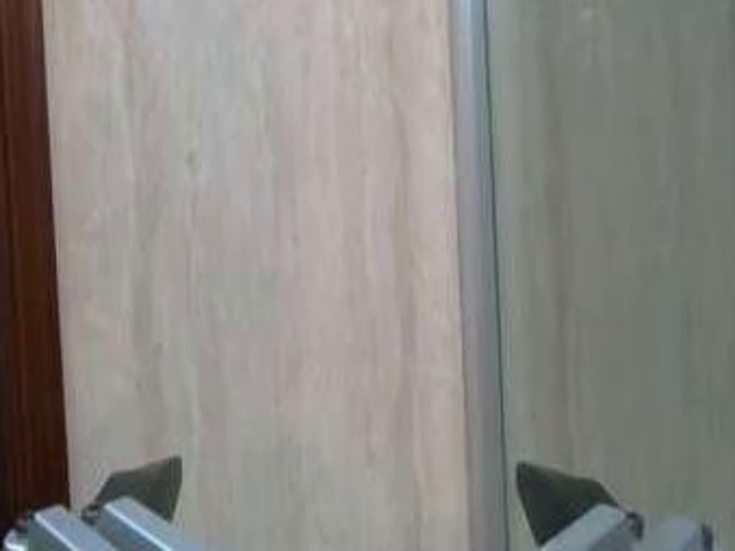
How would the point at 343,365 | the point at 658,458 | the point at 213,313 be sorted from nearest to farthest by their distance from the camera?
the point at 658,458 < the point at 213,313 < the point at 343,365

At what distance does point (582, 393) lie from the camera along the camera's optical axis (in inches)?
30.79

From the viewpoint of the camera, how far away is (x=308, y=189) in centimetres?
80.6

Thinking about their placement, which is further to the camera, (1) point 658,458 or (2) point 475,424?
(2) point 475,424

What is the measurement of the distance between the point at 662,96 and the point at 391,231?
12.44 inches

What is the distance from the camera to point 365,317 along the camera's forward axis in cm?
84.0

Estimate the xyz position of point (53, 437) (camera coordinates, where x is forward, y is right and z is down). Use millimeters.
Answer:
(658, -304, 117)

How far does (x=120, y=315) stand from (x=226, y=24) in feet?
0.86

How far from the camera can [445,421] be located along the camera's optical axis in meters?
0.89

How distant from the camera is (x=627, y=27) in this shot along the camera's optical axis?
0.72 meters

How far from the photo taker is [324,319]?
814 millimetres

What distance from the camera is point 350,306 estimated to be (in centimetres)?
83.1

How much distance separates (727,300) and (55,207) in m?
0.63

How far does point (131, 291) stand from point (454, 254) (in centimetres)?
39.9

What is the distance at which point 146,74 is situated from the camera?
2.366ft

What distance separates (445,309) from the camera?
0.89m

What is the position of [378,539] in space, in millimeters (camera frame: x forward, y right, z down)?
(850, 10, 235)

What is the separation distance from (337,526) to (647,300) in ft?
1.26

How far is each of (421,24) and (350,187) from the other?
185mm

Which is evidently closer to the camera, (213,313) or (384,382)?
(213,313)

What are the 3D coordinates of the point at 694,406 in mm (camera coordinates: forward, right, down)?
(666, 295, 89)

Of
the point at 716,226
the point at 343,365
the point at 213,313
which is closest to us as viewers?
the point at 716,226

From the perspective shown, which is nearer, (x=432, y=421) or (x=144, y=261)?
(x=144, y=261)
